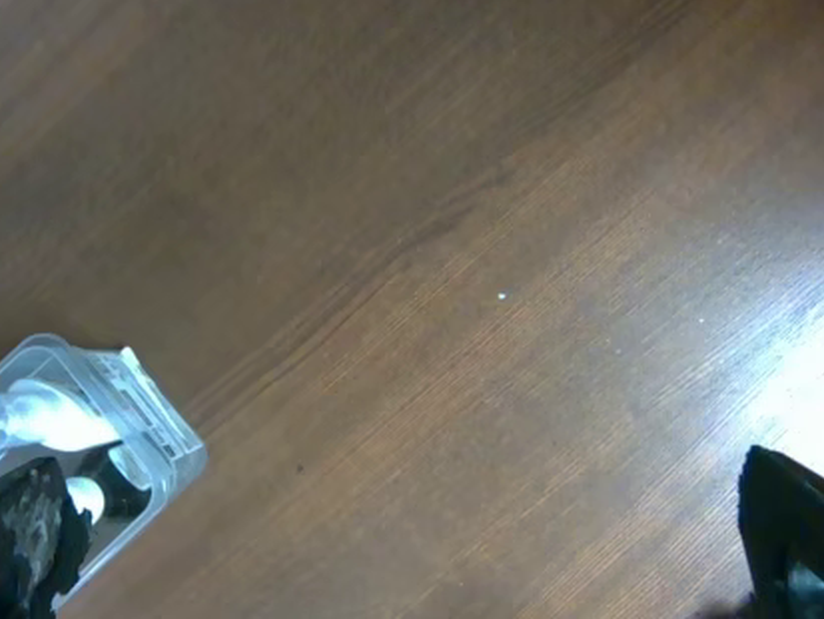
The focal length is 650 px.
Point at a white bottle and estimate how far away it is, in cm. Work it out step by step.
Pixel: (40, 412)
Edges: (42, 380), (42, 444)
Span in the image = 444 - 380 = 64 px
Actual span ≈ 3.6 cm
Distance = focal length · actual span / span in the image = 650 · 3.6 / 64 = 36.6 cm
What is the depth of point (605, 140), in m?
0.455
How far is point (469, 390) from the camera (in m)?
0.452
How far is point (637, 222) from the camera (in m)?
0.448
